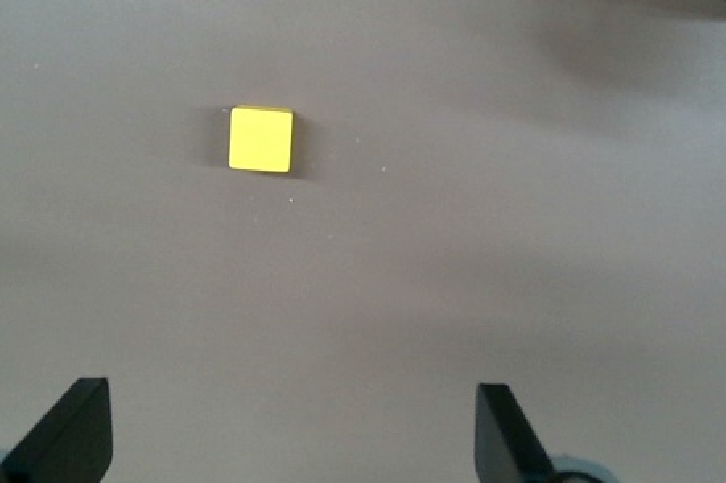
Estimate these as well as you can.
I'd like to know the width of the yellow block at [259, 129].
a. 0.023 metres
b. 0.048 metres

b.

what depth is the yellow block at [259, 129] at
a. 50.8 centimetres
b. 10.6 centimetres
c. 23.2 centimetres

a.

